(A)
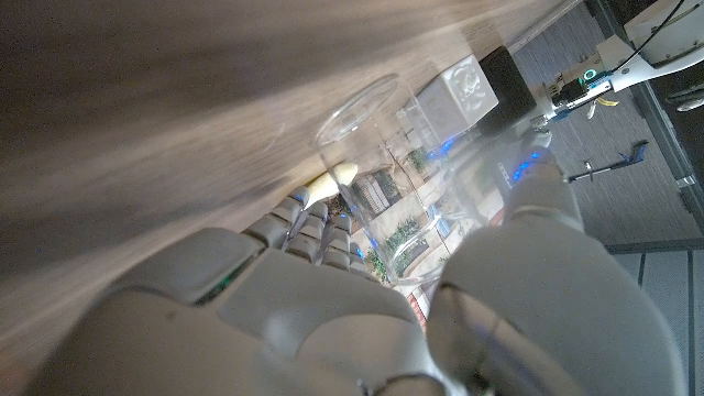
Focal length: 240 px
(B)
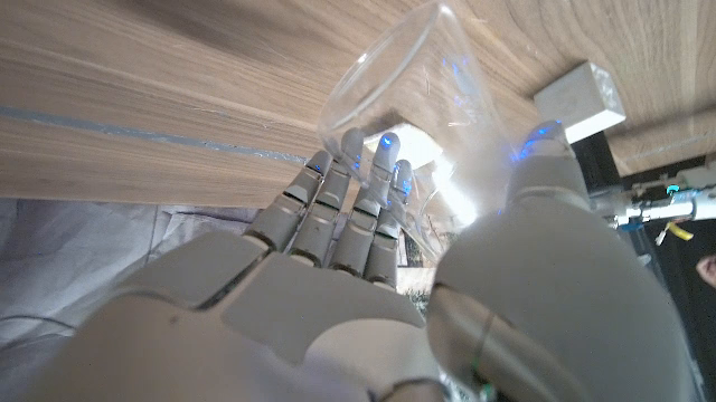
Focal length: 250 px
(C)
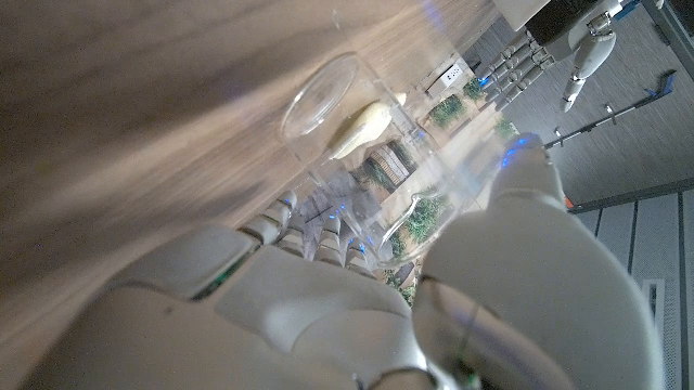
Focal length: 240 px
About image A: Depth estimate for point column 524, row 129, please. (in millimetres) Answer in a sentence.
The depth of point column 524, row 129 is 472 mm.

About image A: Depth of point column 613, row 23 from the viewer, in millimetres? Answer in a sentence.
The estimated depth of point column 613, row 23 from the camera is 1323 mm.

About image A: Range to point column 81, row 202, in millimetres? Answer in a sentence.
From the lens, point column 81, row 202 is about 62 mm away.

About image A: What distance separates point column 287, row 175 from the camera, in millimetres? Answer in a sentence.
By my estimate, point column 287, row 175 is 195 mm from the camera.

